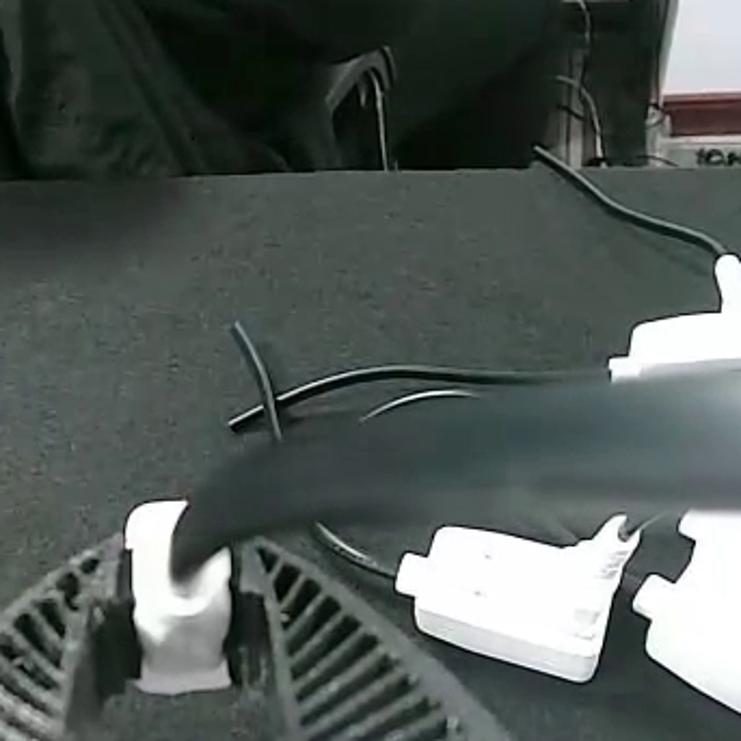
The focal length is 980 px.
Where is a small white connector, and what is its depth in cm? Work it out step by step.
Pixel: (180, 614)
Edge pixels: (135, 600), (230, 592)
Size in the image = √((230 − 135)² + (600 − 592)²) = 95 px
Real size ≈ 1.1 cm
Depth = focal length × real size / size in the image = 980 × 1.1 / 95 = 11.3 cm
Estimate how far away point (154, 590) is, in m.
0.118
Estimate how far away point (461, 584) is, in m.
0.255
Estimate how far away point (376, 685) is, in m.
0.100
